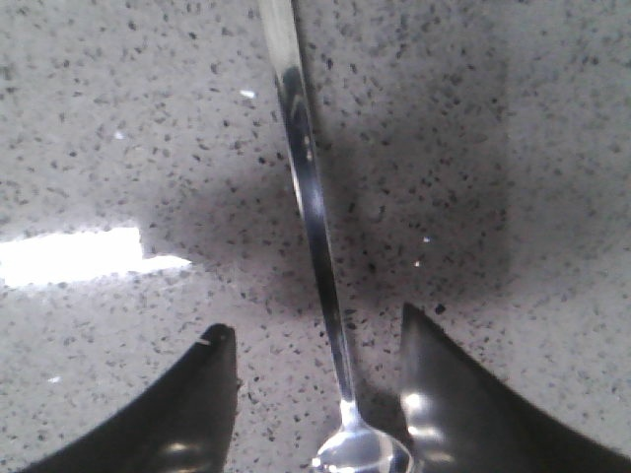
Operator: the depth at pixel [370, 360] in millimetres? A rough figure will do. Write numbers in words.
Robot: One hundred sixty-one millimetres
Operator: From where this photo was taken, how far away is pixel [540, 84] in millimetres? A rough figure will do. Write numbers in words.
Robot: One hundred forty-three millimetres
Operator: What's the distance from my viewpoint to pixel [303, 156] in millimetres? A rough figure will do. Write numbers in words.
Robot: One hundred forty-two millimetres
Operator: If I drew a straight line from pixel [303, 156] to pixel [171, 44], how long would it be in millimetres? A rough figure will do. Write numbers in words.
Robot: Forty-seven millimetres
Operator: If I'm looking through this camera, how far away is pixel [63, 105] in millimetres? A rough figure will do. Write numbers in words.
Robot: One hundred thirty-six millimetres
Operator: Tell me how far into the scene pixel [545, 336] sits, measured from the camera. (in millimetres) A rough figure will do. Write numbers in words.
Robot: One hundred sixty-three millimetres
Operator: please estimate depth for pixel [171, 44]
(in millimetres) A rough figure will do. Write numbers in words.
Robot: One hundred thirty-four millimetres
